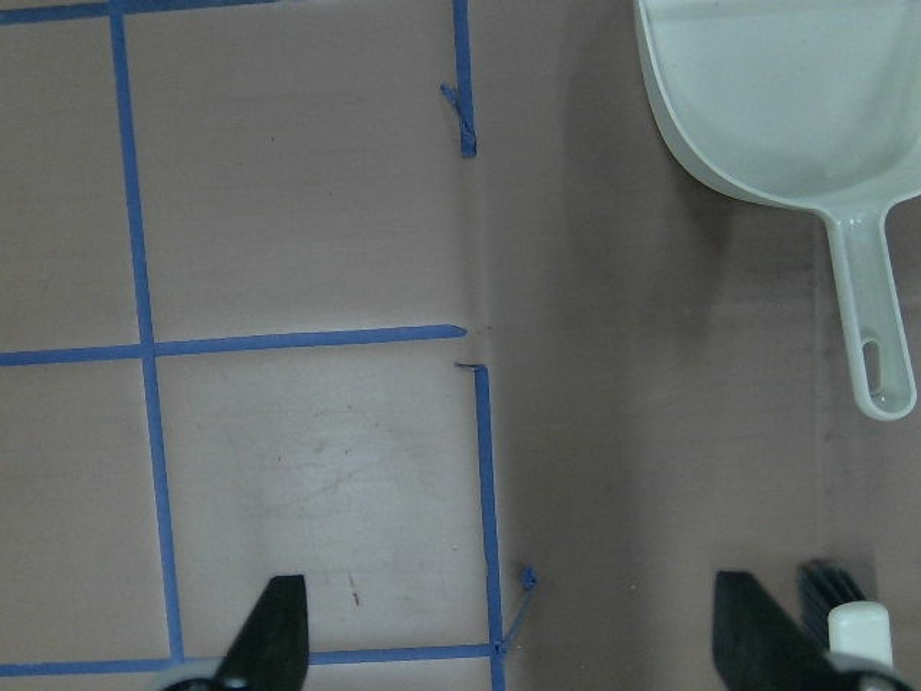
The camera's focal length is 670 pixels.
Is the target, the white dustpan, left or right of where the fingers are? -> Right.
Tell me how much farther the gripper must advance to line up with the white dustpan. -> Approx. 32.6 cm.
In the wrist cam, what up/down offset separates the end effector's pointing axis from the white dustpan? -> Up by 19.3 cm.
